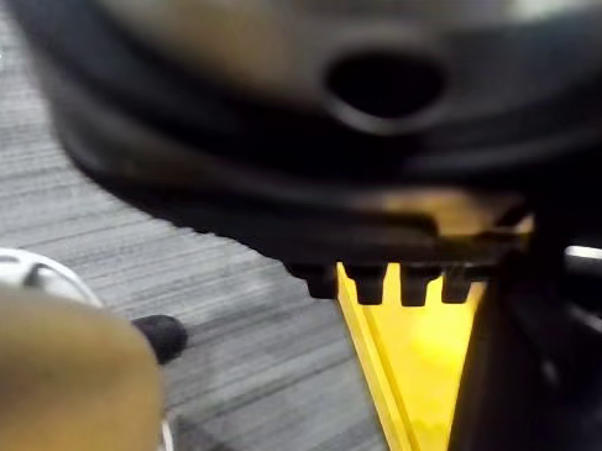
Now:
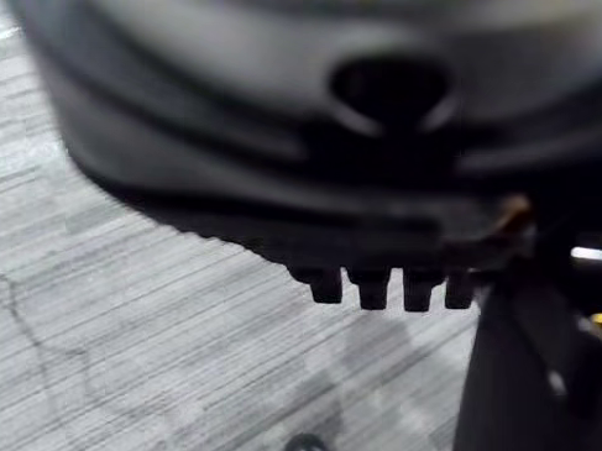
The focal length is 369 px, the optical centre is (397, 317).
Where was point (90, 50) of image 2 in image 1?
on the gripper
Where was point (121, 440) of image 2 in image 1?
out of view
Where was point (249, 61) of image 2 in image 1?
moved
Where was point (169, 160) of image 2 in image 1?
on the gripper
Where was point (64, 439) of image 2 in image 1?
out of view
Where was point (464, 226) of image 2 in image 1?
on the gripper
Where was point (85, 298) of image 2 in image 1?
out of view
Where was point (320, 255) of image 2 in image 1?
on the gripper
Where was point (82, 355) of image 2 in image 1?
out of view
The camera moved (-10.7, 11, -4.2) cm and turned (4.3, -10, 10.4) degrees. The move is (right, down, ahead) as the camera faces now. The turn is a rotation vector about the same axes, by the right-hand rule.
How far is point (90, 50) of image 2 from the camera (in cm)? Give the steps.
In image 1: it moves with the camera, so can't triangulate
Depth ≈ 3.9 cm
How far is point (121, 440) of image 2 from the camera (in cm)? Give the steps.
In image 1: out of view, so can't triangulate
Depth ≈ 54.6 cm
